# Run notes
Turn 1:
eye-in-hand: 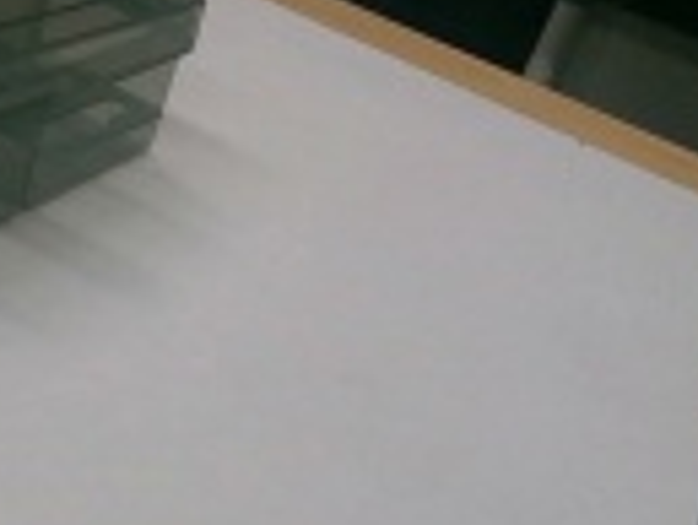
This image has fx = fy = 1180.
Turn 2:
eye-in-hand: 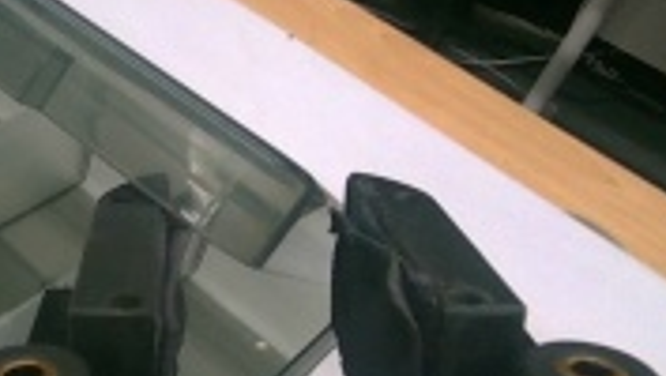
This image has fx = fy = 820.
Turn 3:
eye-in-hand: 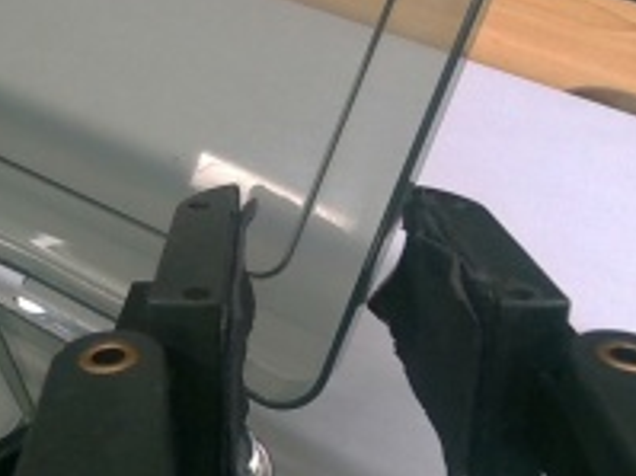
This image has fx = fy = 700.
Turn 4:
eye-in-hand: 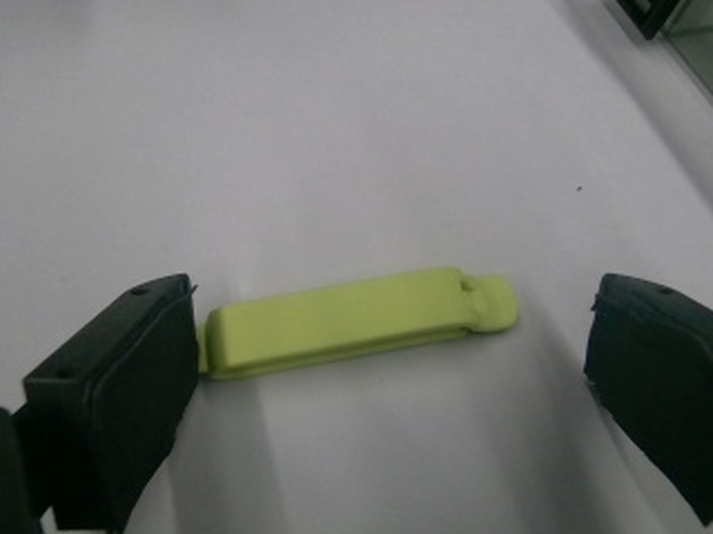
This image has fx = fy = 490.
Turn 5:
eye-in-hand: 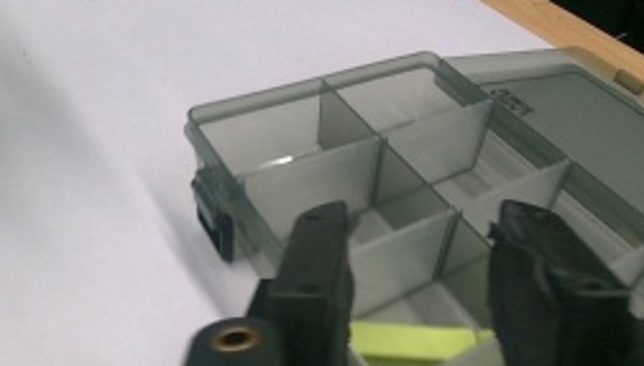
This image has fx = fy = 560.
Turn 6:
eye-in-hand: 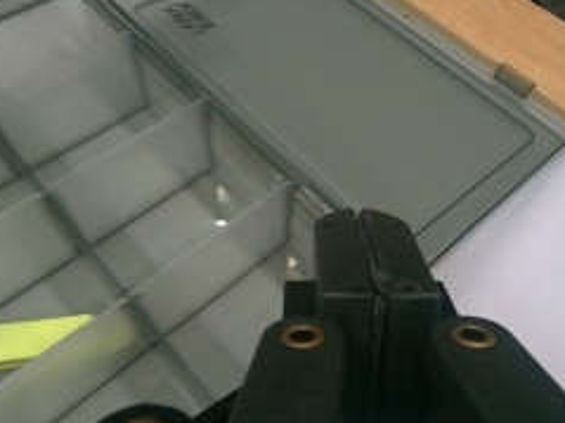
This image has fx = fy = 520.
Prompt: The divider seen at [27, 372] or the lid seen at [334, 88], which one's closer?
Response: divider

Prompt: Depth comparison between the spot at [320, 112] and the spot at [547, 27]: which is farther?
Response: spot at [547, 27]

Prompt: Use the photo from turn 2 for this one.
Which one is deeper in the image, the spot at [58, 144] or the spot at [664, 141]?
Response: spot at [664, 141]

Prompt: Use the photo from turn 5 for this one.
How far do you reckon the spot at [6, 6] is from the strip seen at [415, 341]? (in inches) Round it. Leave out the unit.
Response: 13

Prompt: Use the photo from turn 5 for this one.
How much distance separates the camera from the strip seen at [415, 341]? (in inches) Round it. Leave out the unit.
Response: 8

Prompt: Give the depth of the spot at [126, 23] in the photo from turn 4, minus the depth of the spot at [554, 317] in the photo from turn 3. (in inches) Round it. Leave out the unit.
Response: 3

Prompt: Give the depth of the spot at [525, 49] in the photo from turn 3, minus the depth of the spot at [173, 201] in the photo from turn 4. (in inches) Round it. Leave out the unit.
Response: 5

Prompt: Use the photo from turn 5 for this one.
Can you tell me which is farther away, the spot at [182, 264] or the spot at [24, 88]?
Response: spot at [24, 88]

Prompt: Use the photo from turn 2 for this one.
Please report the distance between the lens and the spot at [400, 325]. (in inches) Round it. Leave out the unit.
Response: 3

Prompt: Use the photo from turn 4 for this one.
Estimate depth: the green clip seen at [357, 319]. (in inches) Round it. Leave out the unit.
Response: 4

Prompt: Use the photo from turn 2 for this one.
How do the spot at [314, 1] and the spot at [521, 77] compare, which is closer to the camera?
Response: spot at [314, 1]

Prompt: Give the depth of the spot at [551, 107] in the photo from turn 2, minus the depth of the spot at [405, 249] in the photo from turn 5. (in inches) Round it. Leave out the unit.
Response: 64

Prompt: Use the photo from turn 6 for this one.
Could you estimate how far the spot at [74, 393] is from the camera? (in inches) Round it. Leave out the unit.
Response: 7

